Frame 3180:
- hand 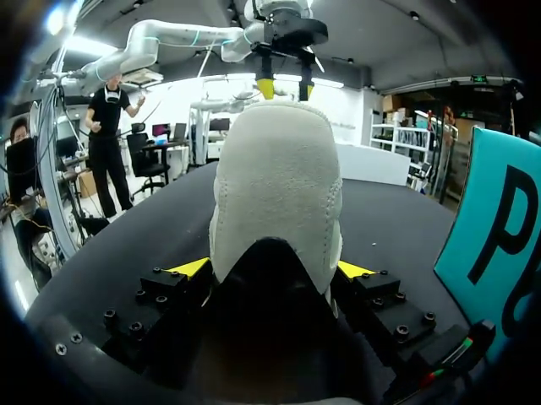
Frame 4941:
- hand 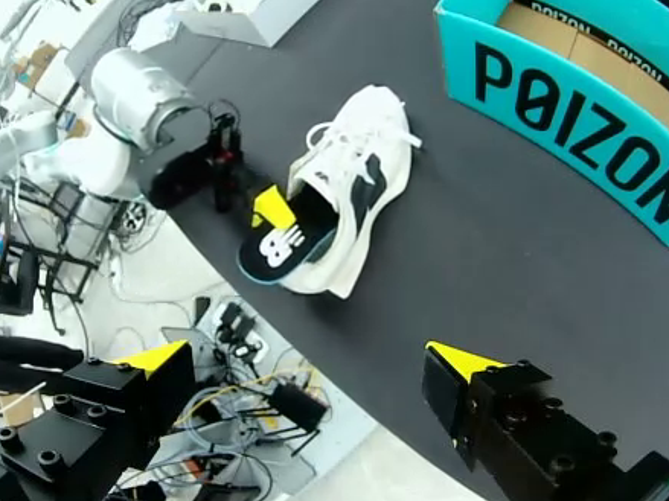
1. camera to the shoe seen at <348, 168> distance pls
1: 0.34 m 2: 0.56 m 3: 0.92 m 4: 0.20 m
1
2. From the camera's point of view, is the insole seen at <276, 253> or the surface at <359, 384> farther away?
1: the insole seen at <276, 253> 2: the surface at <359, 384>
2
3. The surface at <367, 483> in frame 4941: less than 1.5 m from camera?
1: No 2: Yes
2
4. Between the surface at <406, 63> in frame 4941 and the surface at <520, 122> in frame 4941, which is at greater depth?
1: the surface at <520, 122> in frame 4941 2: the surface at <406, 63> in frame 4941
2
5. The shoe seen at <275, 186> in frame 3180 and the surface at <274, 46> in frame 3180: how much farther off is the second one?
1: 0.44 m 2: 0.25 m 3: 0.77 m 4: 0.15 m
4
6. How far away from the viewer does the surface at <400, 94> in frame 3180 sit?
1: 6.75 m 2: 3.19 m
2
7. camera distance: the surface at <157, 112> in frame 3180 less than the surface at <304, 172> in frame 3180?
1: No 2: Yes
1
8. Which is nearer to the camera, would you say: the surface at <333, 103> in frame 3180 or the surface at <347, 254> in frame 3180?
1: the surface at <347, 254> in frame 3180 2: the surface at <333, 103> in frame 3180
1
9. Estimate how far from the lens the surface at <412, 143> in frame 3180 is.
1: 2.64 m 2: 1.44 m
1
